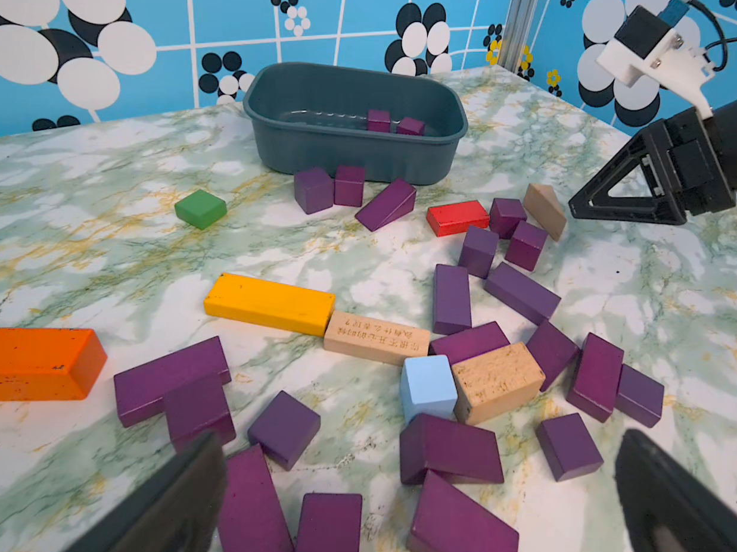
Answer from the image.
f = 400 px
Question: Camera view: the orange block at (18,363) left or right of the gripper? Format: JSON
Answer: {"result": "left"}

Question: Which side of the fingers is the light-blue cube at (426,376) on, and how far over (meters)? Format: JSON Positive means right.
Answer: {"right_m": 0.010}

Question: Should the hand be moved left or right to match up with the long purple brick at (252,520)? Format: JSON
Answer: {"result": "left"}

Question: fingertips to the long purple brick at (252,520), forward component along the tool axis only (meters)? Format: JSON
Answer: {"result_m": 0.055}

